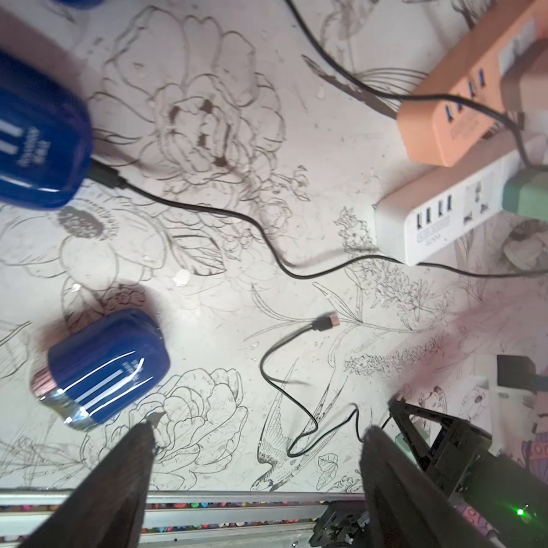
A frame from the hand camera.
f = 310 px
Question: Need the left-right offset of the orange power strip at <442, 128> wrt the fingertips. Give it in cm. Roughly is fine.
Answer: 13 to the right

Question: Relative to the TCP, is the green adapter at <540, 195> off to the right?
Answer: yes

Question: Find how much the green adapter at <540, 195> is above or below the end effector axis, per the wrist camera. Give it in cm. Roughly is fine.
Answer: 3 up

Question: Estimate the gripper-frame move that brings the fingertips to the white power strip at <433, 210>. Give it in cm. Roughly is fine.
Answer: 13 to the right, 2 up and 17 forward

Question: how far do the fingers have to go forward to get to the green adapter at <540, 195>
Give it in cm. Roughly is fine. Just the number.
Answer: 18

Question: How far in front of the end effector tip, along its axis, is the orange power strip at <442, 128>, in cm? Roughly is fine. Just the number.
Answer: 16

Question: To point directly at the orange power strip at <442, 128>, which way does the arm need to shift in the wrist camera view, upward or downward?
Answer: up

